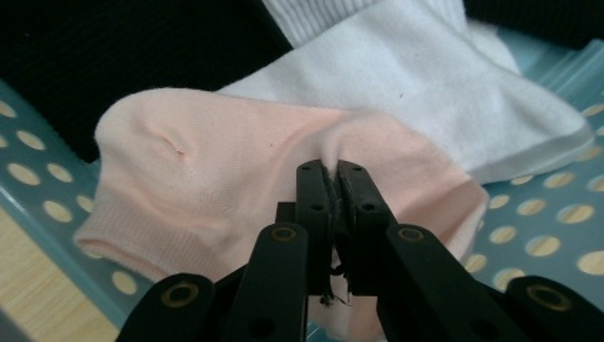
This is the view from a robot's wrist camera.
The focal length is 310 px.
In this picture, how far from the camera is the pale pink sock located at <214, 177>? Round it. The range from the camera to the pale pink sock located at <214, 177> is 0.12 m.
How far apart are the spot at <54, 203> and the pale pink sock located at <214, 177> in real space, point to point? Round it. From the spot at <54, 203> to the pale pink sock located at <214, 177> it is 0.05 m.
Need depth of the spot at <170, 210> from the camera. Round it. By my estimate, the spot at <170, 210> is 0.11 m from the camera.
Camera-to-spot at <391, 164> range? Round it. The camera is separated from the spot at <391, 164> by 0.10 m.
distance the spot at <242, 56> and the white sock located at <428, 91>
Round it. The actual distance between the spot at <242, 56> and the white sock located at <428, 91> is close to 0.07 m.
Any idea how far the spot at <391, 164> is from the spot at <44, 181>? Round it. Going straight from the spot at <391, 164> to the spot at <44, 181> covers 0.11 m.
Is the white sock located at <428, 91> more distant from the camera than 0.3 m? no
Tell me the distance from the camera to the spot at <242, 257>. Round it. The estimated depth of the spot at <242, 257> from the camera is 0.10 m.
